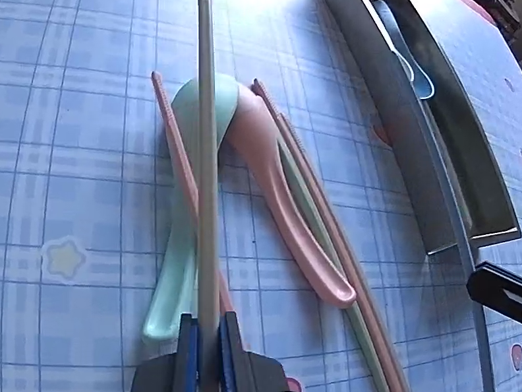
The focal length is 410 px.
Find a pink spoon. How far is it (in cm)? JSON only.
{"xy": [254, 136], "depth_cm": 20.7}
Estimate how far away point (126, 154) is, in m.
0.196
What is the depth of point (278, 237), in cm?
21.2
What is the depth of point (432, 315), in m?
0.238
